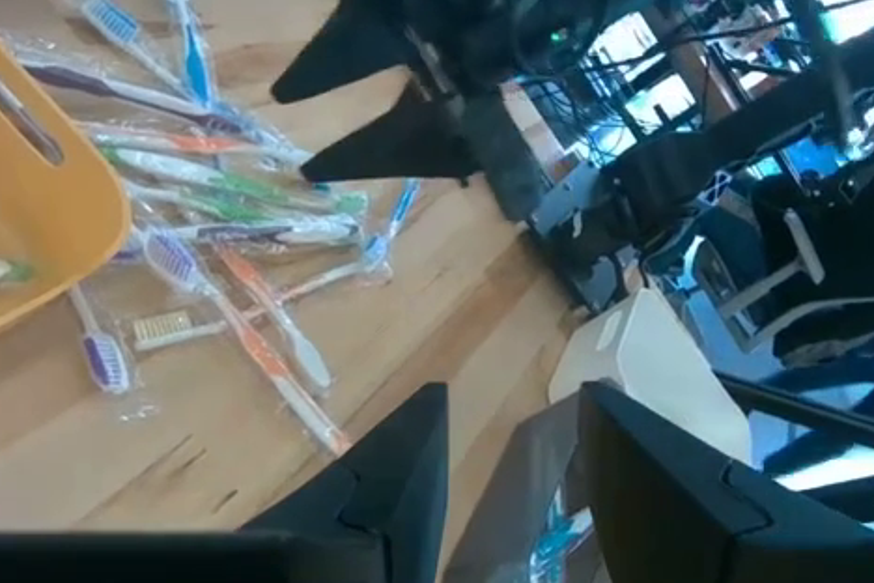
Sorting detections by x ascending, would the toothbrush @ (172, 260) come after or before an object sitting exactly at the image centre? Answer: before
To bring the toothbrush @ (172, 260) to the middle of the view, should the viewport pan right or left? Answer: left
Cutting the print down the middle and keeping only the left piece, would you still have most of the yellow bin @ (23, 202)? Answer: yes
